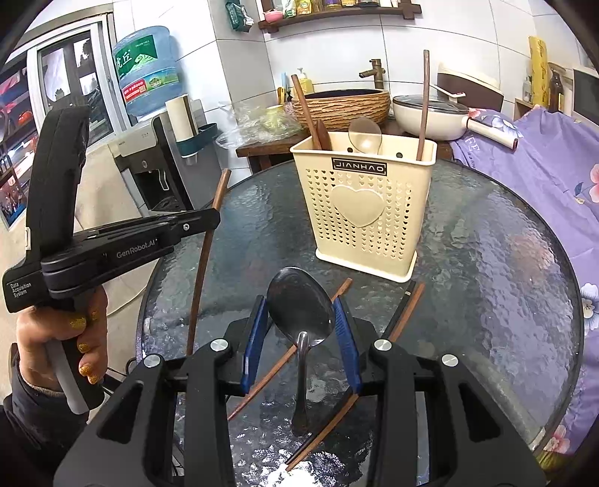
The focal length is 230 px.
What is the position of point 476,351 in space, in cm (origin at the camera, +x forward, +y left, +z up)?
(17.0, -18.8, -11.6)

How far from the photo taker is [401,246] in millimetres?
230

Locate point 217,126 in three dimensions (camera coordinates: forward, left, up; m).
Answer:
(0.825, 0.339, 0.477)

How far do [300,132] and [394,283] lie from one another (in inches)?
29.11

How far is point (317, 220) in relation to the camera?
0.904ft

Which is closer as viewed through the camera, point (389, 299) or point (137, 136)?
point (389, 299)

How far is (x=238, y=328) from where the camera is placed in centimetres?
8.9

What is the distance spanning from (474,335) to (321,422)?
185 millimetres

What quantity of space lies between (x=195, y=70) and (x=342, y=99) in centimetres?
63.3

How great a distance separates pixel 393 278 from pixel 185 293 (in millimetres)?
295

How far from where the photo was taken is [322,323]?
0.113 metres

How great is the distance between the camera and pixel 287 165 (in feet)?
1.986

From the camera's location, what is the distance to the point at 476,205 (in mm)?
343

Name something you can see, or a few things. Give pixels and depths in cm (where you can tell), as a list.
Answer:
- water dispenser [149, 131]
- metal spoon [299, 307]: 11.7 cm
- chopstick [204, 259]
- round glass table [486, 262]
- cream utensil basket [361, 202]: 21.9 cm

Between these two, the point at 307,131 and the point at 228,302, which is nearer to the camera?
the point at 228,302

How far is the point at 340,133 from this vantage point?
0.821 feet

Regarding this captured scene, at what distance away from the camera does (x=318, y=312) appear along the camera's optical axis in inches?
4.54
